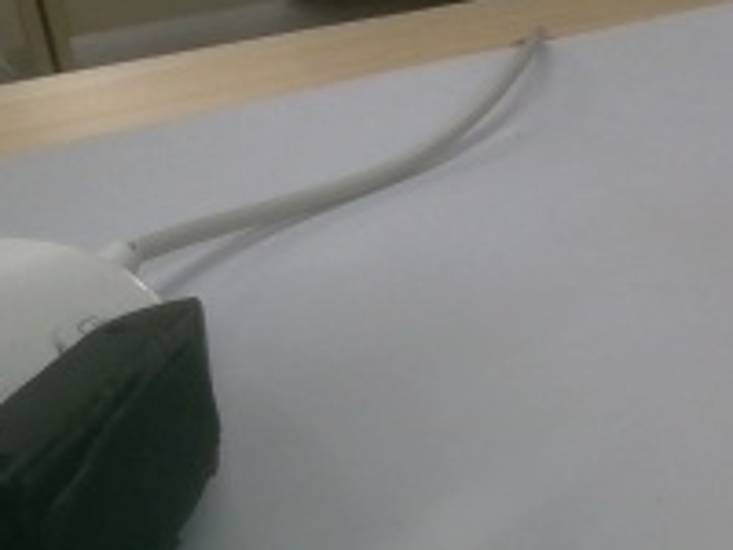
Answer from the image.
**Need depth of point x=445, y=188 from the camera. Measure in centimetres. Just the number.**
28.4

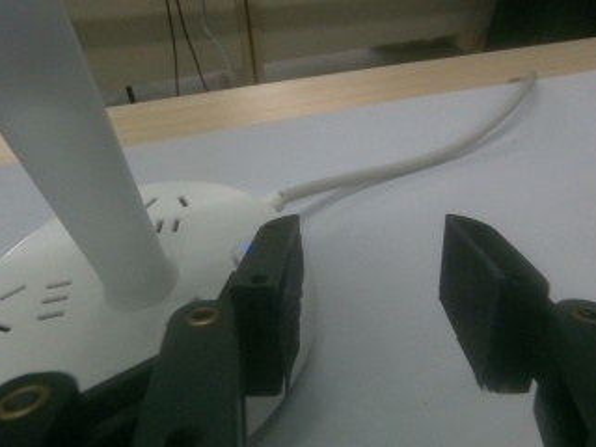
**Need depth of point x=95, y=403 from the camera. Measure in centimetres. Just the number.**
6.7

